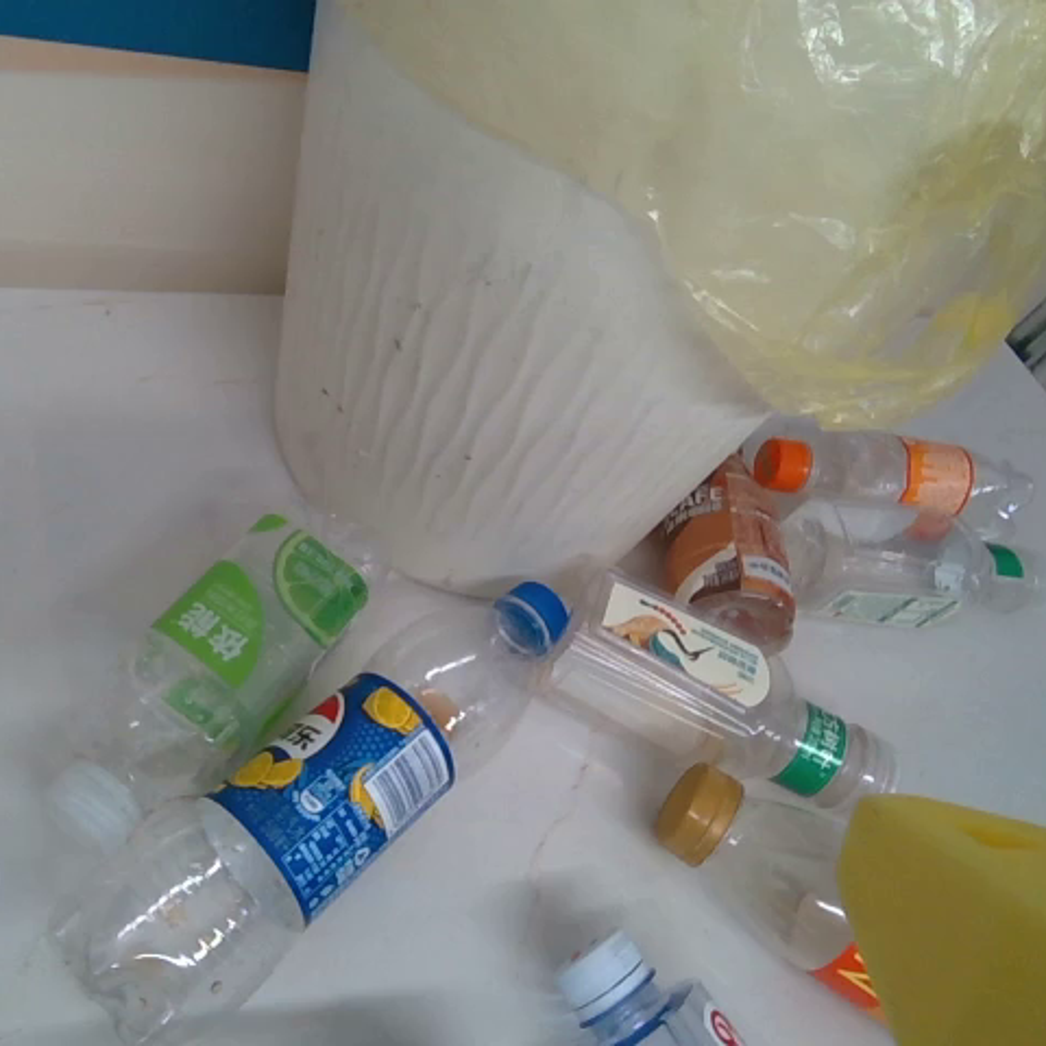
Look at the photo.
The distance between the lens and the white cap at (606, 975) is 29.6 centimeters.
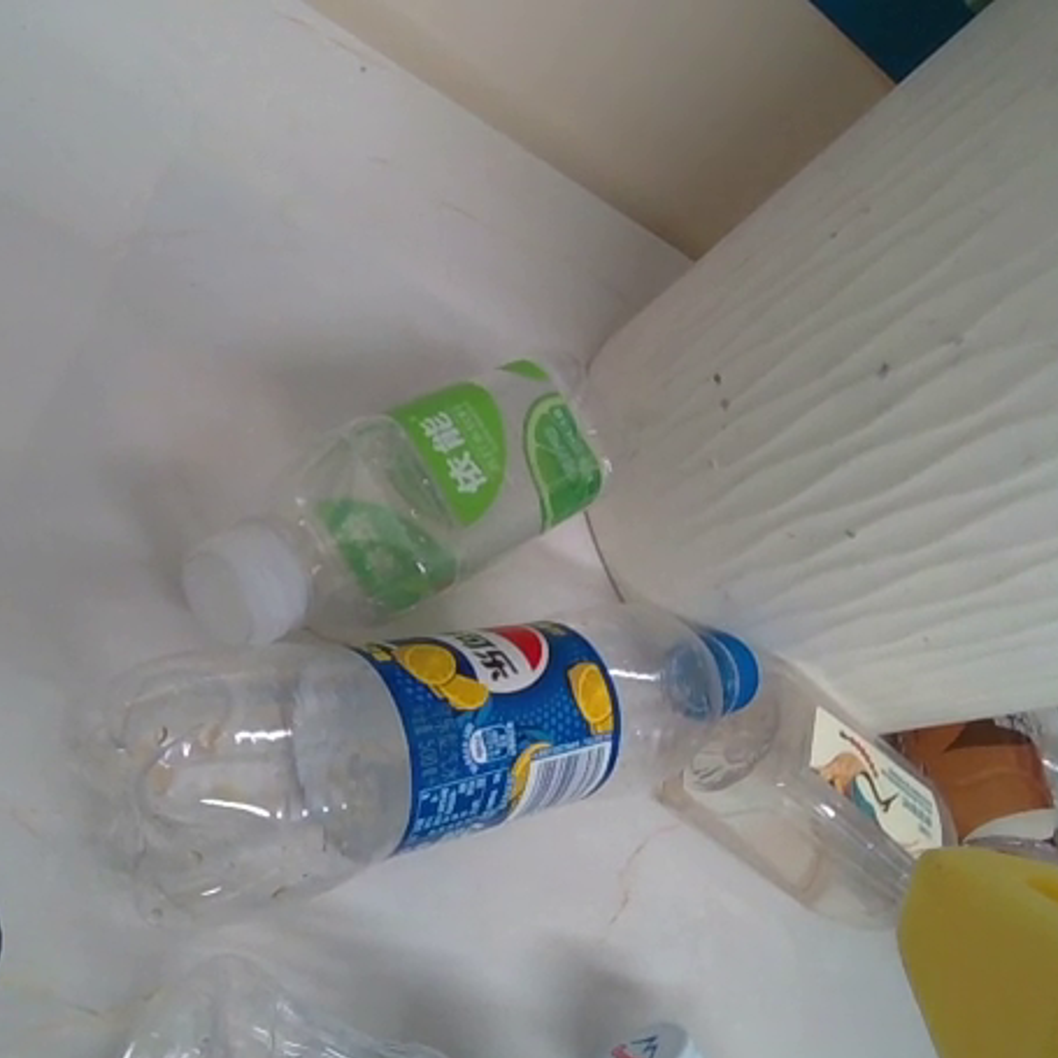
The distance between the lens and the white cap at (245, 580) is 22.9 centimeters.
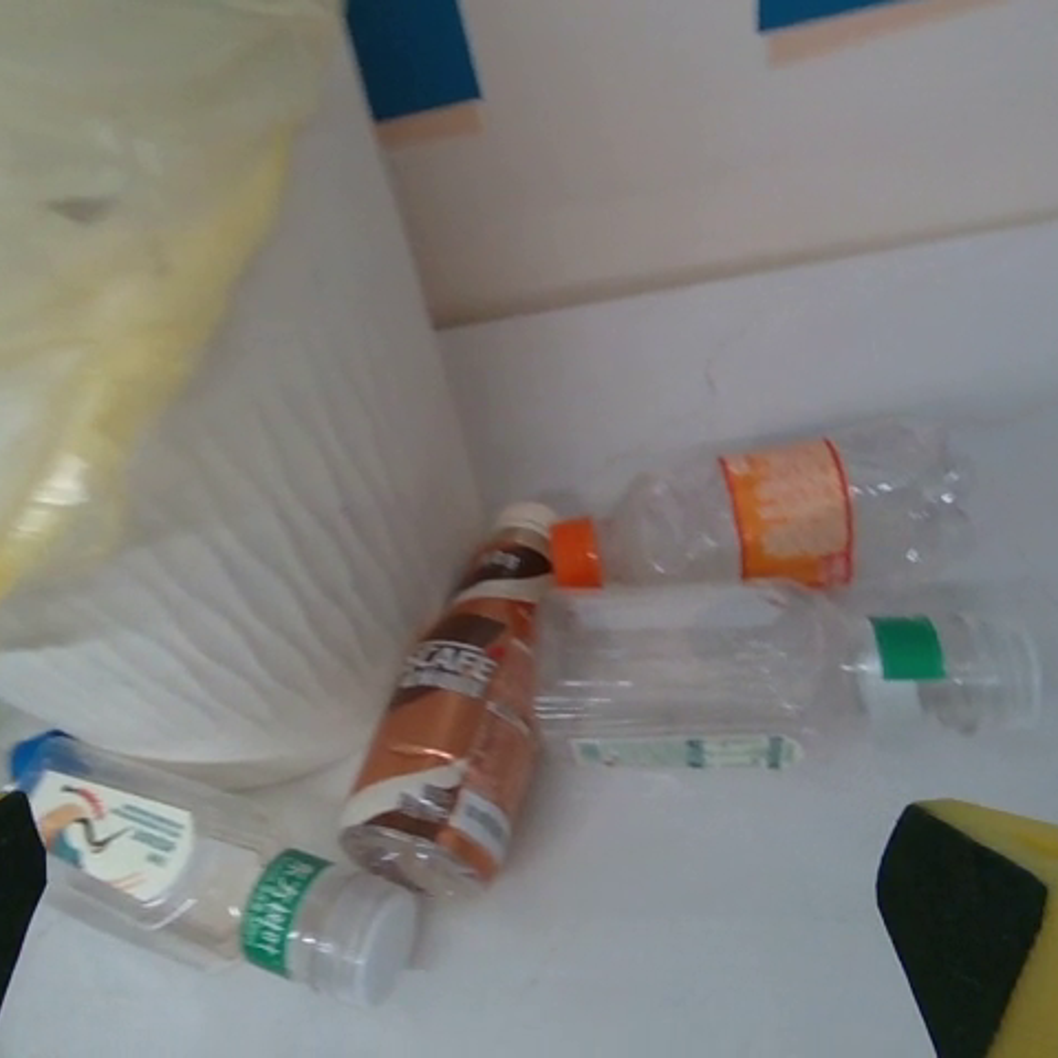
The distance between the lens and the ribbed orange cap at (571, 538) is 34.7 centimeters.
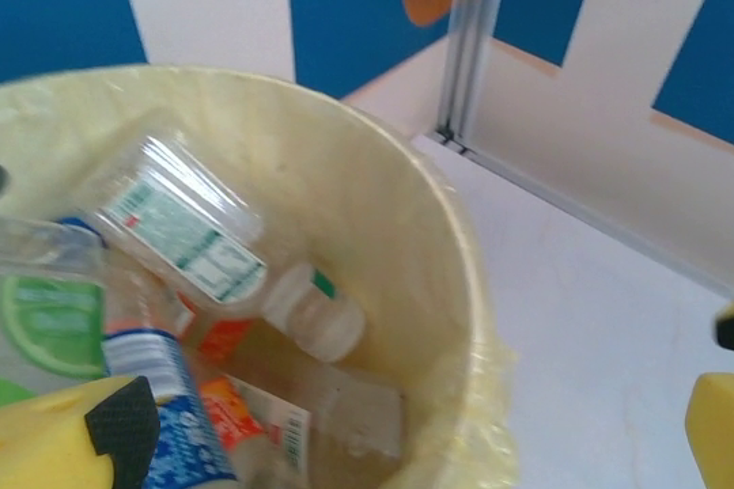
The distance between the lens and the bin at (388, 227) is 24.7 centimeters.
